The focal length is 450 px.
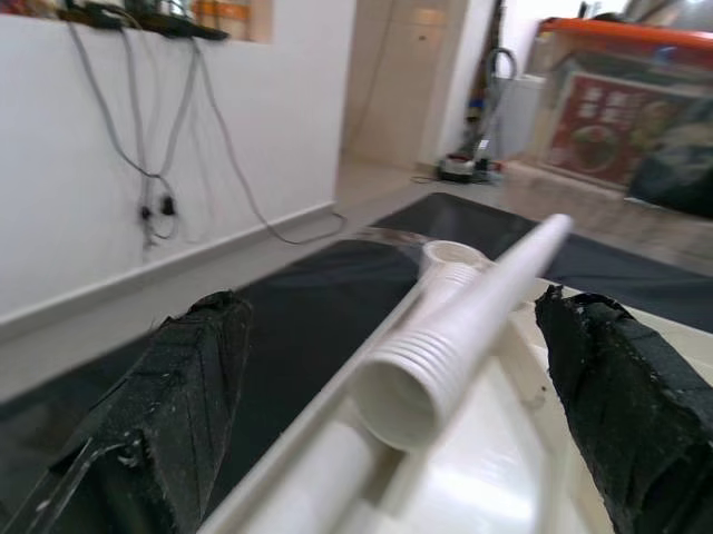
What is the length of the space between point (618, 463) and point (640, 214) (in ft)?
2.915

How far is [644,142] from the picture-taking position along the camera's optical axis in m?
0.807

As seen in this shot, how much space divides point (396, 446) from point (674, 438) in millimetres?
150

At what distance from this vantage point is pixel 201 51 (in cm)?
126.6

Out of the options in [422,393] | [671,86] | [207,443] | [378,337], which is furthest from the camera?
[671,86]

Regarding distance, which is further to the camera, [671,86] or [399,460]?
[671,86]

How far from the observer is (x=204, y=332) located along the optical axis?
0.081 meters

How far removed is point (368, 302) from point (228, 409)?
293mm

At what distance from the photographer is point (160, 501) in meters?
0.063

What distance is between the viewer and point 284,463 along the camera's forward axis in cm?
19.0

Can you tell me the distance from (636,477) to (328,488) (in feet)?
0.448

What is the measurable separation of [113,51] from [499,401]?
120.1cm

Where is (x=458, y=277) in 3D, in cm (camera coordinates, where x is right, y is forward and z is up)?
(7.5, 34.1, -1.0)

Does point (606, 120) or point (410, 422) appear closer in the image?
point (410, 422)

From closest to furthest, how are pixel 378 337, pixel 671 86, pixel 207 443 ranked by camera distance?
pixel 207 443 < pixel 378 337 < pixel 671 86

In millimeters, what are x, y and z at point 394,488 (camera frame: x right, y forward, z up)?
(16, 197, -97)

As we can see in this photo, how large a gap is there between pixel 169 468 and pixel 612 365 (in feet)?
0.238

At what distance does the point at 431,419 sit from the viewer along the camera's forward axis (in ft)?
0.640

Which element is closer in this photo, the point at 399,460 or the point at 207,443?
the point at 207,443

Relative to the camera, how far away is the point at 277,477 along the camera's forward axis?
0.185 meters

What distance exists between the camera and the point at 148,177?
4.227ft

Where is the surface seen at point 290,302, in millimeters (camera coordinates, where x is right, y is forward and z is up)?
(-55, 365, -30)

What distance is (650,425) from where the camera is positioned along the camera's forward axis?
0.068 meters
